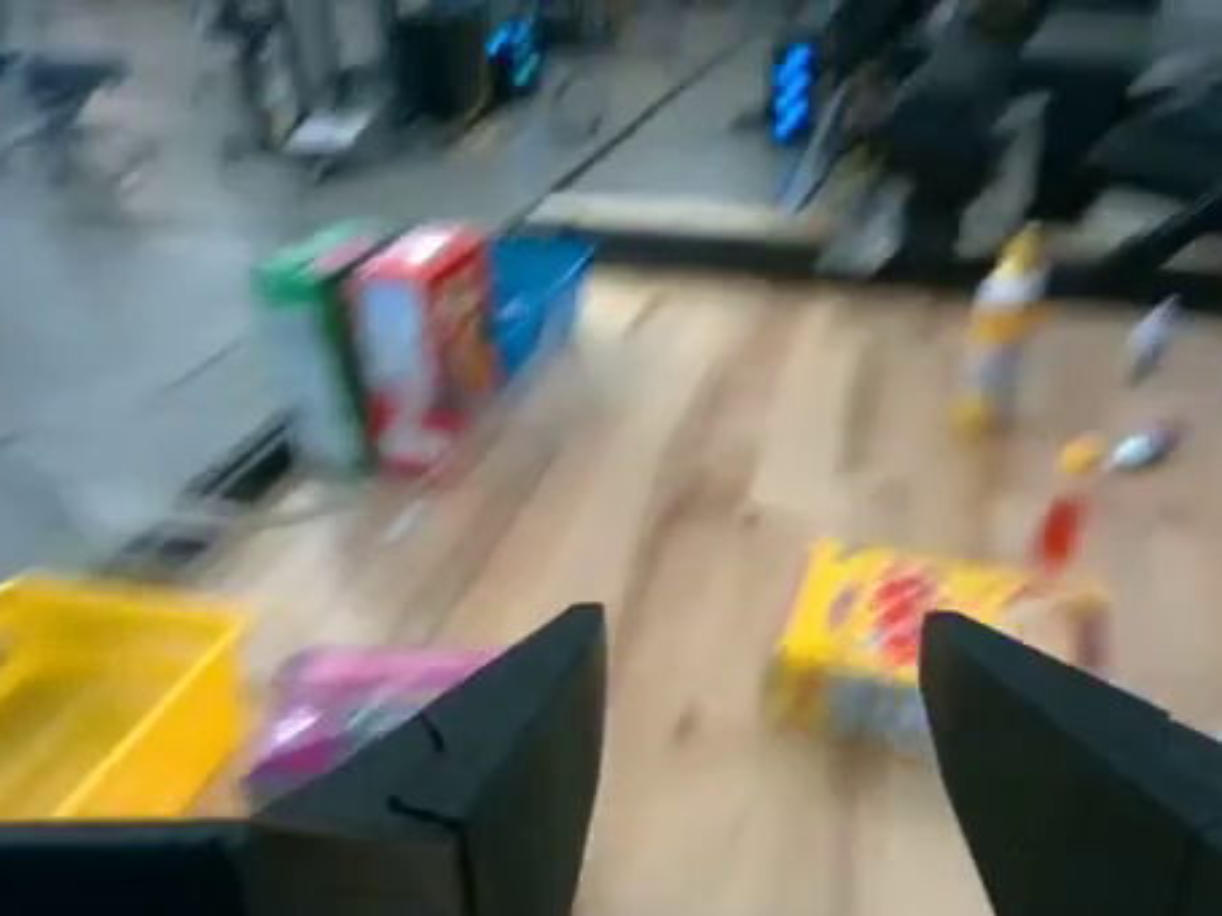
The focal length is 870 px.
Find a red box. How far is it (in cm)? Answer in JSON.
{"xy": [420, 283], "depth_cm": 45.6}
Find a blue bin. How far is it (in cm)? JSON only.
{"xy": [538, 267], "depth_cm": 64.9}
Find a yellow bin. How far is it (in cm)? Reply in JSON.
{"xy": [49, 713], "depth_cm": 36.7}
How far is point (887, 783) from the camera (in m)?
0.343
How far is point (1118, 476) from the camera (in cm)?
52.6
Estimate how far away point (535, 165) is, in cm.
280.1
